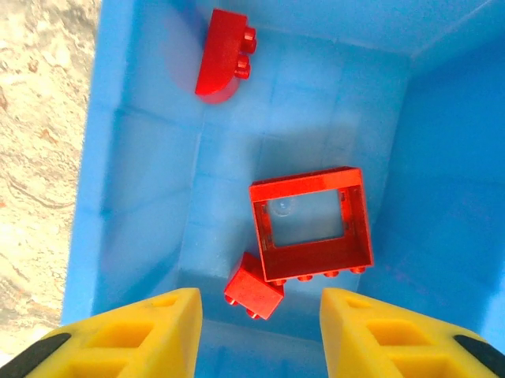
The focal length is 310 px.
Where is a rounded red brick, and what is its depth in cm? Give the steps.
Pixel: (223, 55)
Edges: (203, 53), (250, 64)
Span in pixels = sqrt((250 - 203)**2 + (64 - 53)**2) = 48 px
Actual span ~ 2.7 cm
Depth = focal length * actual span / span in pixels = 310 * 2.7 / 48 = 17.4 cm
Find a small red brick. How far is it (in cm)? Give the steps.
Pixel: (253, 286)
Edges: (233, 274), (279, 303)
Span in pixels = sqrt((279 - 233)**2 + (303 - 274)**2) = 54 px
Actual span ~ 3.2 cm
Depth = focal length * actual span / span in pixels = 310 * 3.2 / 54 = 18.4 cm
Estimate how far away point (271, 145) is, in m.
0.204
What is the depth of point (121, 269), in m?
0.123
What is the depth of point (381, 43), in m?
0.189
